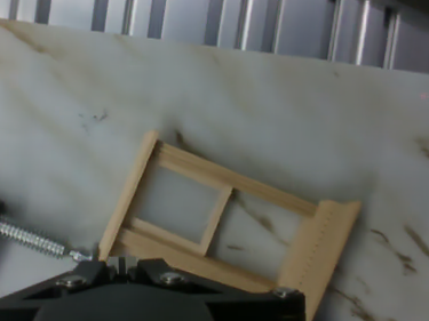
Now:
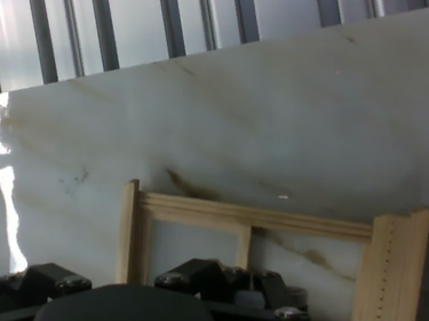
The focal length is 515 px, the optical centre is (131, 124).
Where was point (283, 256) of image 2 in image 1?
[241, 216]
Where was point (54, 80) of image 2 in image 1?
[100, 30]
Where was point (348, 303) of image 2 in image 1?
[278, 259]
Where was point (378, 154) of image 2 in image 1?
[329, 159]
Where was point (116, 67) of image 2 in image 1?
[158, 37]
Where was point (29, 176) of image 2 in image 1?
[50, 103]
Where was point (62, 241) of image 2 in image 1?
[65, 166]
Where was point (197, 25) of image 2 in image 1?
[232, 27]
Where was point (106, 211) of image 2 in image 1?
[113, 151]
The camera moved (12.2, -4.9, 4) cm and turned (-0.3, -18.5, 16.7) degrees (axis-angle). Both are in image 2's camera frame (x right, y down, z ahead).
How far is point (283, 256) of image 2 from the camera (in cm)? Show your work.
Same point in image 1: (241, 216)
Lens distortion: small
Corrected for the turn = (241, 216) rotated by (0.3, 18.5, -16.7) degrees = (459, 159)
Parallax in x = 459 − 283 = 176 px
Pixels from centre = 459 − 131 = 328 px
Depth = (focal length × move right − pixels from centre × move ahead) ÷ parallax = (515 × 12.2 − 328 × 4) ÷ 176 = (6283 − 1312) ÷ 176 = 4971 ÷ 176 = 28.2 cm
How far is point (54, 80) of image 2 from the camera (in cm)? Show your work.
Same point in image 1: (100, 30)
Lens distortion: small
Corrected for the turn = (100, 30) rotated by (0.3, 18.5, -16.7) degrees = (240, 13)
Parallax in x = 240 − 54 = 186 px
Pixels from centre = 240 − 131 = 109 px
Depth = (focal length × move right − pixels from centre × move ahead) ÷ parallax = (515 × 12.2 − 109 × 4) ÷ 186 = (6283 − 436) ÷ 186 = 5847 ÷ 186 = 31.4 cm
